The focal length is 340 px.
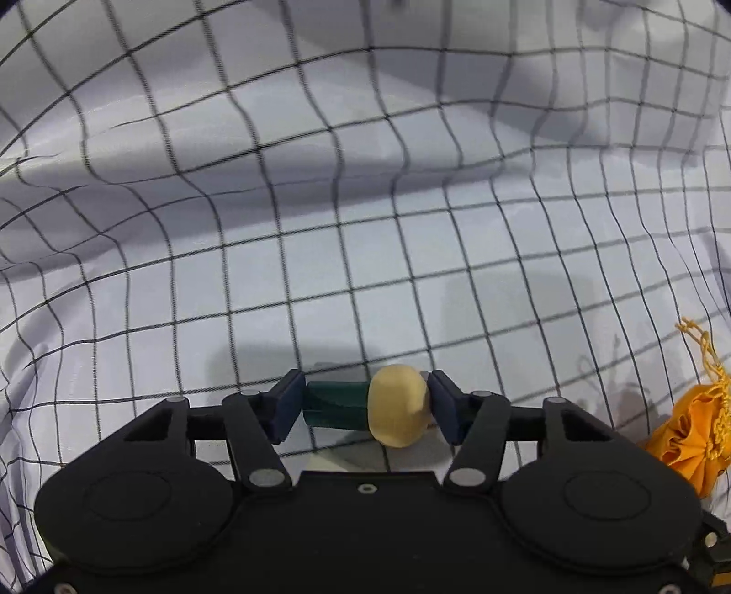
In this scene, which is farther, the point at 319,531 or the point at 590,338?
the point at 590,338

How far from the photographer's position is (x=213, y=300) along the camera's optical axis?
0.16 metres

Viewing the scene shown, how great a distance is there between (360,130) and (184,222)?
0.326 feet

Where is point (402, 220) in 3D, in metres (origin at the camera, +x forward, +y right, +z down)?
(0.176, 0.018, -0.042)

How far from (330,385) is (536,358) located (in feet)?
0.34

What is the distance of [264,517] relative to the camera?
48 mm

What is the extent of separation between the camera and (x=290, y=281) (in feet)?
0.54

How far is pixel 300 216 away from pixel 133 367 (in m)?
0.12

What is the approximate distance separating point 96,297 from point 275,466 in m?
0.17

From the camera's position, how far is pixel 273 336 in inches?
6.18

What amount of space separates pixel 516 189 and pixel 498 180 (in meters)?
0.01

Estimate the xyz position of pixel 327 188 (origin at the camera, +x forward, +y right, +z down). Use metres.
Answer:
(0.160, -0.020, -0.054)

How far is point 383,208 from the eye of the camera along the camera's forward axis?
176 millimetres

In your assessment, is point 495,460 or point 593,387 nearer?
point 495,460

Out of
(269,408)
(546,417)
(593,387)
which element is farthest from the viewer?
(593,387)

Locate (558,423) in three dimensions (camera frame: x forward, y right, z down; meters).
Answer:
(0.076, 0.050, 0.033)

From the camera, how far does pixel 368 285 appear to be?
6.55 inches

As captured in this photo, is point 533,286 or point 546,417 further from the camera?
point 533,286

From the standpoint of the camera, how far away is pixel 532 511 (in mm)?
44

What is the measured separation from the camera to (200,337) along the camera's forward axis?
0.15m

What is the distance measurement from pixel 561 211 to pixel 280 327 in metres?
0.18

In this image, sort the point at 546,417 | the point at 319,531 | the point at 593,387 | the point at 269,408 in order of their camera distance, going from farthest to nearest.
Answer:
the point at 593,387, the point at 269,408, the point at 546,417, the point at 319,531

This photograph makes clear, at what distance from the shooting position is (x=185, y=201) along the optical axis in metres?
0.15
